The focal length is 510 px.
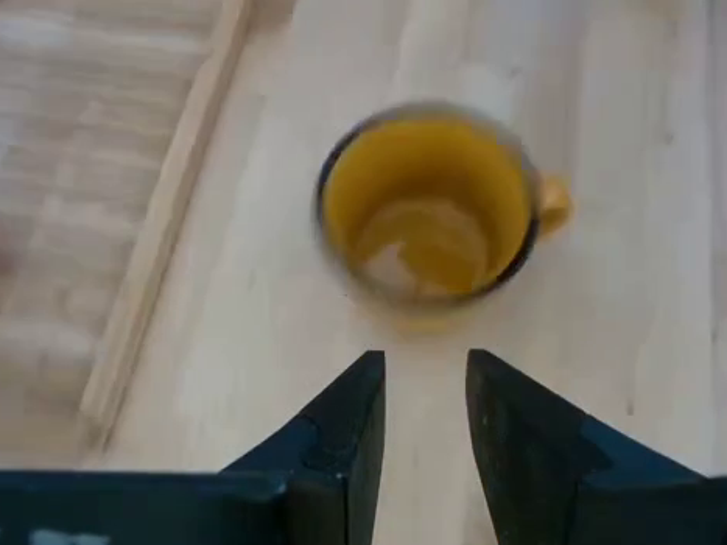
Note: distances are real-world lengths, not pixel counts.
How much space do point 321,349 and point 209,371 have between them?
72 mm

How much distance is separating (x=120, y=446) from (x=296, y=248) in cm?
16.5

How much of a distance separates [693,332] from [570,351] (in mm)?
81

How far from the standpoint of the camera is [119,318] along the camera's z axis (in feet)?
1.044

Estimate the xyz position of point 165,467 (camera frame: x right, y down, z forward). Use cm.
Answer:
(-11.9, 11.8, 30.4)

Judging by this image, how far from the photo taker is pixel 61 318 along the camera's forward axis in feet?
1.098

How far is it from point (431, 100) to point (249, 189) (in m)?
0.151

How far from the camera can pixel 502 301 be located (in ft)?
1.072

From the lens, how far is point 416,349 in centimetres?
31.9

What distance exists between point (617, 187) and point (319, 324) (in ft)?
0.748

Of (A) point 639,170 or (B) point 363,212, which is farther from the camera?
(A) point 639,170

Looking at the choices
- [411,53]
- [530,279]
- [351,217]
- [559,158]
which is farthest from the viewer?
[411,53]

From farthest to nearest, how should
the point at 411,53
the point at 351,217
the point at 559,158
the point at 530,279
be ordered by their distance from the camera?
the point at 411,53, the point at 559,158, the point at 530,279, the point at 351,217

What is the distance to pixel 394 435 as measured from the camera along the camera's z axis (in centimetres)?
30.3

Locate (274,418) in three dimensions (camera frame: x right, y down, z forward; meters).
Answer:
(-0.054, 0.090, 0.310)

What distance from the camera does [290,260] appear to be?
1.128 feet

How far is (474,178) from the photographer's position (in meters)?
0.299

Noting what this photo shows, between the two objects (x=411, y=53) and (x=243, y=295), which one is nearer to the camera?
(x=243, y=295)

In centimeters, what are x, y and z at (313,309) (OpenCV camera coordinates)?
(-3.2, 2.4, 33.1)

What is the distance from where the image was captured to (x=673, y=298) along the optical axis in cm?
32.2

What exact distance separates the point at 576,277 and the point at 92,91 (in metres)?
0.383

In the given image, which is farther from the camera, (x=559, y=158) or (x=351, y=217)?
(x=559, y=158)

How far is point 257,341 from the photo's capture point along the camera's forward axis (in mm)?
326
